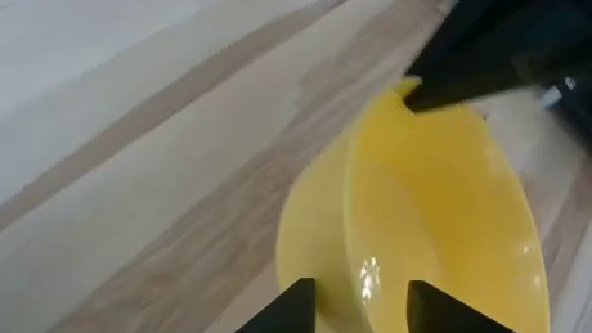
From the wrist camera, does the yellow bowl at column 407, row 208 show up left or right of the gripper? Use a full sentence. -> The side of the gripper that the yellow bowl at column 407, row 208 is on is the right.
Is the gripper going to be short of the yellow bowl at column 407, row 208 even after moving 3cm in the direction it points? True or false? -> true
